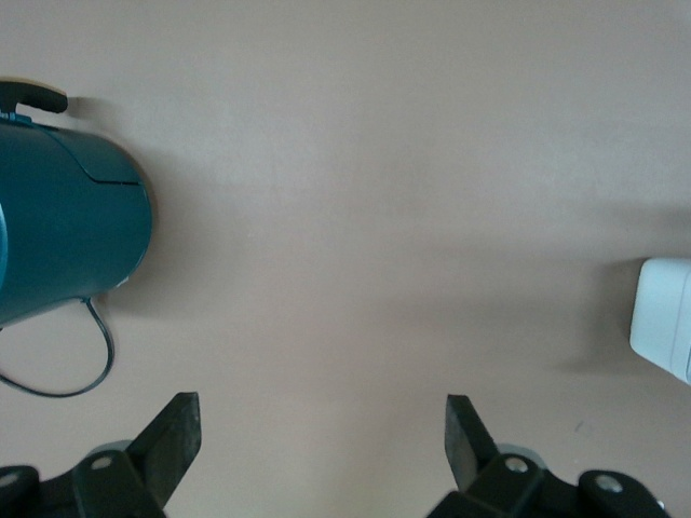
Prompt: Report the depth value at the surface at column 202, row 190. Tell me briefly.
Response: The surface at column 202, row 190 sits about 58.8 centimeters away.

Prompt: Find the real distance, not the image one, between the surface at column 28, row 178 and the surface at column 431, row 434. Tell me briefly.
Response: It's about 59.8 centimeters.

Prompt: Is the surface at column 28, row 178 more remote from the camera than the surface at column 110, row 171? (Y/N)
Response: N

Prompt: need distance the surface at column 293, row 382 to the surface at column 558, row 245
Tell me briefly.
Response: Just about 43.4 centimeters.

Prompt: Can you tell how far the surface at column 293, row 382 is from the camera? Tell me briefly.
Response: 62.8 centimeters, roughly.

Prompt: How far does the camera sit from the surface at column 431, row 434? Tell me briefly.
Response: 63.7 centimeters.

